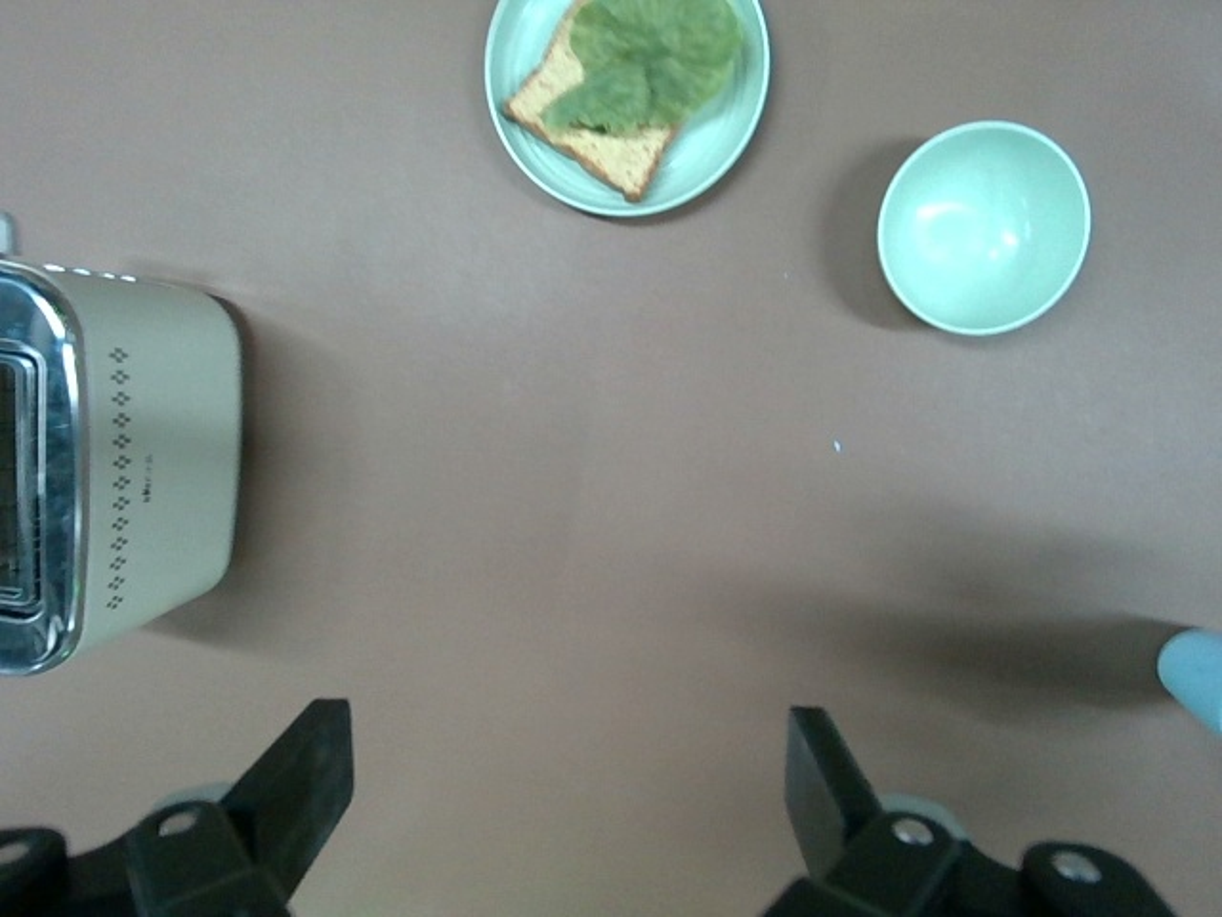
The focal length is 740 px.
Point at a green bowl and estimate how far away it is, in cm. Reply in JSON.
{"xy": [986, 209], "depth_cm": 51.4}
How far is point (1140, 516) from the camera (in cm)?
55.1
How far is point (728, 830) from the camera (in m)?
0.613
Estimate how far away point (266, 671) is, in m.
0.626
